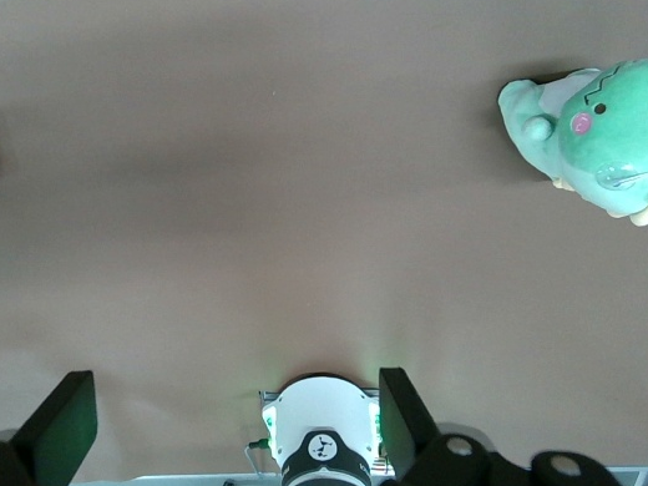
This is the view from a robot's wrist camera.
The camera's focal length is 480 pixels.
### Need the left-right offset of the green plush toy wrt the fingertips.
Right: 26.5 cm

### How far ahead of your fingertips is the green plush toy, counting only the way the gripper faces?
22.3 cm

